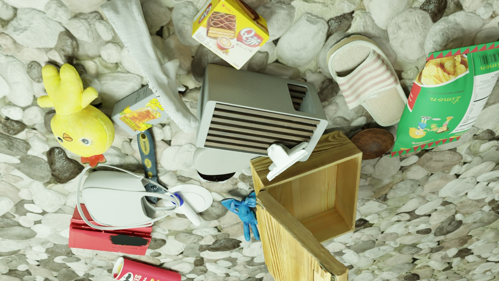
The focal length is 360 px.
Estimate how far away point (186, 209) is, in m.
0.96
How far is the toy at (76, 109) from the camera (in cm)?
69.2
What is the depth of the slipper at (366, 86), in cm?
72.9
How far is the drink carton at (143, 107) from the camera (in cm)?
71.3
